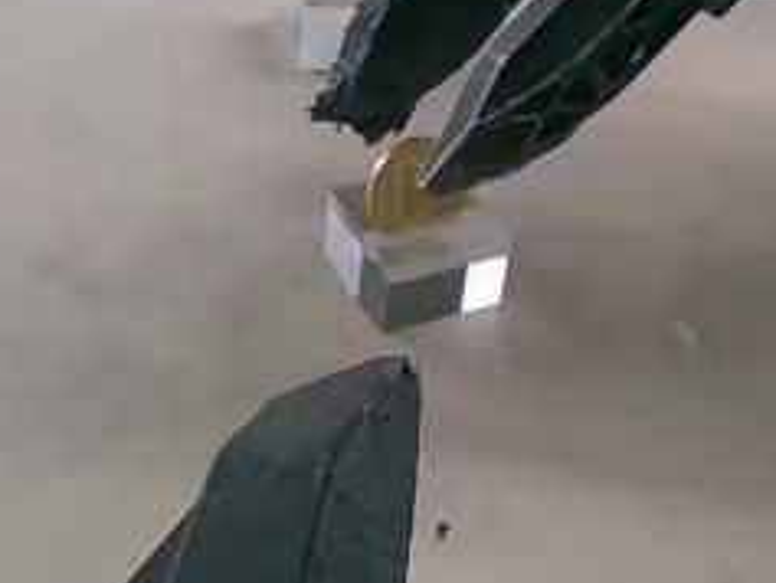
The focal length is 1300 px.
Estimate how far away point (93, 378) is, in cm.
23.1
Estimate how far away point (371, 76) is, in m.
0.254
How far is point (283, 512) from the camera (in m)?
0.073
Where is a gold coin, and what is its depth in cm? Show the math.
Pixel: (394, 198)
Edge pixels: (384, 155), (432, 225)
Size in the image = sqrt((432 - 384)**2 + (225 - 155)**2) = 85 px
Real size ~ 1.7 cm
Depth = focal length * real size / size in the image = 1300 * 1.7 / 85 = 26.0 cm
